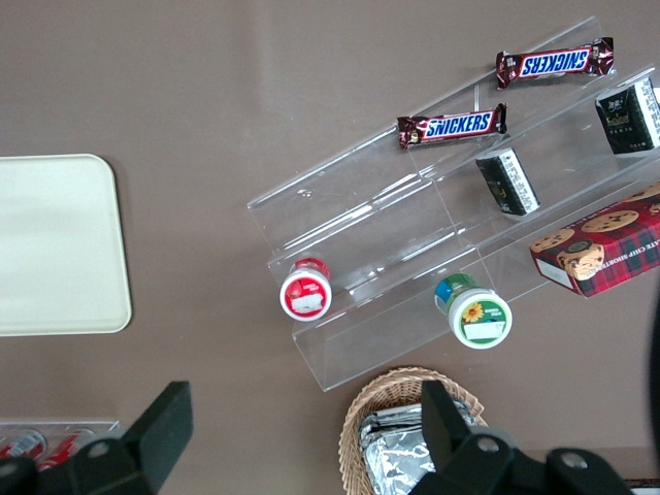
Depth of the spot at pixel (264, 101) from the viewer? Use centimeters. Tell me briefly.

55.2 centimeters, roughly.

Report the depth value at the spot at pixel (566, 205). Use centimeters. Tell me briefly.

Approximately 55.9 centimeters.

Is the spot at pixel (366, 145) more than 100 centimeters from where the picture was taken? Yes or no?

No.

